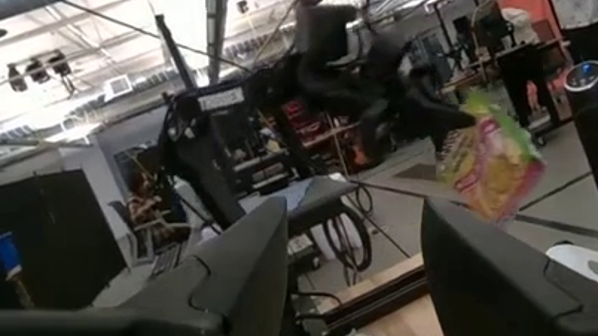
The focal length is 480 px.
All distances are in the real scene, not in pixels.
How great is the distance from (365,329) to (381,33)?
0.517 metres

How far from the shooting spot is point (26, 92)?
5.027m

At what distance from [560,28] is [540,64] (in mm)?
444

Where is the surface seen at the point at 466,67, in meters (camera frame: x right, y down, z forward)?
(1.843, -1.105, 5.159)

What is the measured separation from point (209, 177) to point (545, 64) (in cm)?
507.1

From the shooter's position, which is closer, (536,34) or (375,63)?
(375,63)

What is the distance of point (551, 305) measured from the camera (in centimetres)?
6.2

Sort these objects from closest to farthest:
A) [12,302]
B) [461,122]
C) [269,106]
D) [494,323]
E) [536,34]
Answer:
1. [494,323]
2. [461,122]
3. [269,106]
4. [12,302]
5. [536,34]

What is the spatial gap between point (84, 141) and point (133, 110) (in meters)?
0.599

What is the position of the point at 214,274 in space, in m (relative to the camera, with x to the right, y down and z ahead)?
(-0.012, 0.015, 0.071)

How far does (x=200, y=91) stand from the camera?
0.723 m

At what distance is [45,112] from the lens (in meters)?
5.075

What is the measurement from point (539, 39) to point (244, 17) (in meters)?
3.149

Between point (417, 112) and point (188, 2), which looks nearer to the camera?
point (417, 112)

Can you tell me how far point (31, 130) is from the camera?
5.026 m

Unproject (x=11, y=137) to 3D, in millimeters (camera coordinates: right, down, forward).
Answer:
(-2971, -320, 4993)

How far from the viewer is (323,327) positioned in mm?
838

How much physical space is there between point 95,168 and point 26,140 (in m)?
0.763

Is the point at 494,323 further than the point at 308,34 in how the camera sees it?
No

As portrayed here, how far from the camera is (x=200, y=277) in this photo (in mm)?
70

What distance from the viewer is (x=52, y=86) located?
5.095 m

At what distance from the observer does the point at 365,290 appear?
954 millimetres

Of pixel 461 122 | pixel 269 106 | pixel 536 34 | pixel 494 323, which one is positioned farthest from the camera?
pixel 536 34
